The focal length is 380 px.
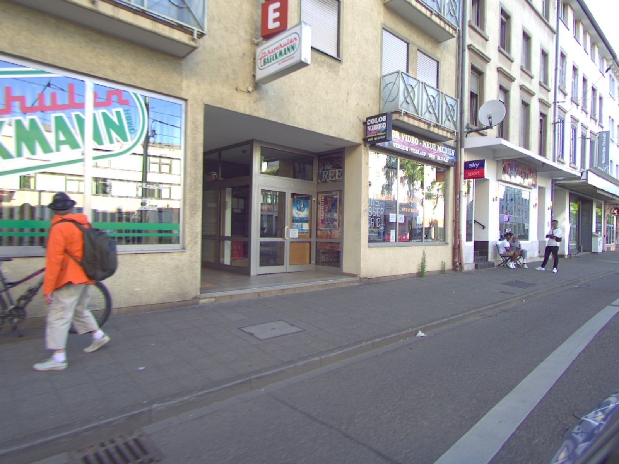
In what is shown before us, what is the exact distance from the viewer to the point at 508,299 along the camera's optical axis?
27.9 feet

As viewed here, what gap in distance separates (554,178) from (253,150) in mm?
17184

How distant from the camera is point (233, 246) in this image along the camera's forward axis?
1081cm

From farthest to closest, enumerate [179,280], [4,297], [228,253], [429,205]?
1. [429,205]
2. [228,253]
3. [179,280]
4. [4,297]

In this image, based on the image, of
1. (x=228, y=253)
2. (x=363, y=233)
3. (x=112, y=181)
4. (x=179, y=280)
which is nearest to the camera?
(x=112, y=181)

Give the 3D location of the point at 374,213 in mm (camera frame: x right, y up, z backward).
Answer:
(1673, 463, -10091)

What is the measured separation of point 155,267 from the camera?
564 centimetres

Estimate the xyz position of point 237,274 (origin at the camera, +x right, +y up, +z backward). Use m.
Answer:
(-1.58, -0.91, -8.40)

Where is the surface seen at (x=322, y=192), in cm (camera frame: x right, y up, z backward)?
(32, 101, -1014)

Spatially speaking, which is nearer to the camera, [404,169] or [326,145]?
[326,145]

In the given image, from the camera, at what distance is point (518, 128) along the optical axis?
16.2 meters

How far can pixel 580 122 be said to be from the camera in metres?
22.8

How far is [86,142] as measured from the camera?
5.03 meters

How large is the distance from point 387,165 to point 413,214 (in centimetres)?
180

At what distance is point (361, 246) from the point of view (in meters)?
9.15

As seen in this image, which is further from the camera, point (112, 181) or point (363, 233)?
point (363, 233)

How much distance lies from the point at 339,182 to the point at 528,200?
11880 mm

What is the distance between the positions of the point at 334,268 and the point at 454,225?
15.8 feet

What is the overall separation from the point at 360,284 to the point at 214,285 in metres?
3.41

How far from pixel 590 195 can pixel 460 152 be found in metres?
17.5

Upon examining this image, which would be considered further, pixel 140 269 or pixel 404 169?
pixel 404 169

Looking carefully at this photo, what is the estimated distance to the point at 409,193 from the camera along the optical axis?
37.0 ft

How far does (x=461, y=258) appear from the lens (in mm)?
12608
